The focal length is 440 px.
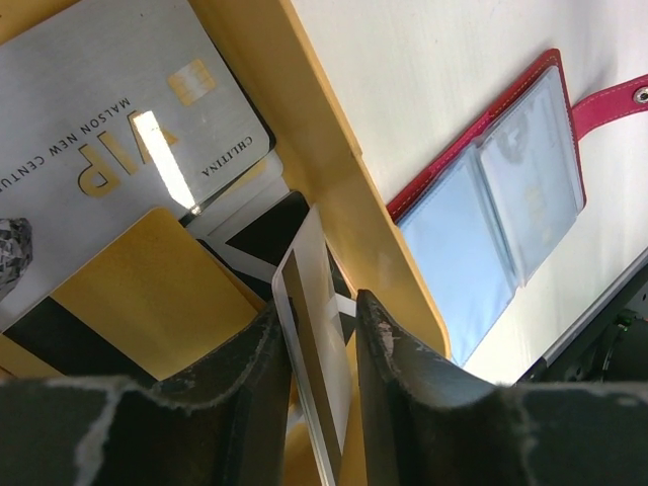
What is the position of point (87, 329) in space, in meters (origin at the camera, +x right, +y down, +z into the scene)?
(-0.062, 0.023, 0.114)

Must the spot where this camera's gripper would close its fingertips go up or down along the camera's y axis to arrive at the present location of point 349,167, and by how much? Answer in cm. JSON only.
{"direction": "up", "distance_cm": 3.9}

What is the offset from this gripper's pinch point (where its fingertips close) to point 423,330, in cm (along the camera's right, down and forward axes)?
(3.6, 1.2, 0.8)

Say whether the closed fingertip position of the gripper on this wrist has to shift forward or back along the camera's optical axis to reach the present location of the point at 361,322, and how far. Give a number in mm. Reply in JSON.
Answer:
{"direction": "back", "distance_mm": 34}

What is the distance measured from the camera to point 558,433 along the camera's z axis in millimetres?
31

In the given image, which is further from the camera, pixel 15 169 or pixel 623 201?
pixel 623 201

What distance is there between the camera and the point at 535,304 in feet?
0.891

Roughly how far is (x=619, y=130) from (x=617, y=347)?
15.7 cm

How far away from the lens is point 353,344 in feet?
0.578

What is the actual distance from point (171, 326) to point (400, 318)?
8.2cm

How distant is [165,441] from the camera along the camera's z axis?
4.2 cm

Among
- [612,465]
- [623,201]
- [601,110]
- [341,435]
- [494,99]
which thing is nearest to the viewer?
[612,465]

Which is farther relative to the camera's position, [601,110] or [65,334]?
[601,110]

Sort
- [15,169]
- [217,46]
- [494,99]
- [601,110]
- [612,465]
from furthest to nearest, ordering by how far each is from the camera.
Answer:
[601,110] → [494,99] → [217,46] → [15,169] → [612,465]

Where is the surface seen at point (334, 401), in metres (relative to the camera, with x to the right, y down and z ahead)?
(0.004, 0.054, 0.149)

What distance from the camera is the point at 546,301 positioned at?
0.917 feet

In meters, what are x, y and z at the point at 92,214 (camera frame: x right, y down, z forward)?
(-0.058, -0.007, 0.109)

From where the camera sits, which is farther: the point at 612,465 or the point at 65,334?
the point at 65,334

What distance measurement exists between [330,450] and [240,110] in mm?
106

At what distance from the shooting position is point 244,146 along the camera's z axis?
0.420ft

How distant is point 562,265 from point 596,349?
93 millimetres

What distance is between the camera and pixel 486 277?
0.721 ft

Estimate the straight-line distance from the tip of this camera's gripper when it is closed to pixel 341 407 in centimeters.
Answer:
4.1

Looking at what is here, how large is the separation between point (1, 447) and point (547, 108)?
238 mm

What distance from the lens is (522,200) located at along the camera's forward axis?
8.63 inches

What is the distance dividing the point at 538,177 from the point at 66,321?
8.41 inches

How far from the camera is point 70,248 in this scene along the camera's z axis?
108mm
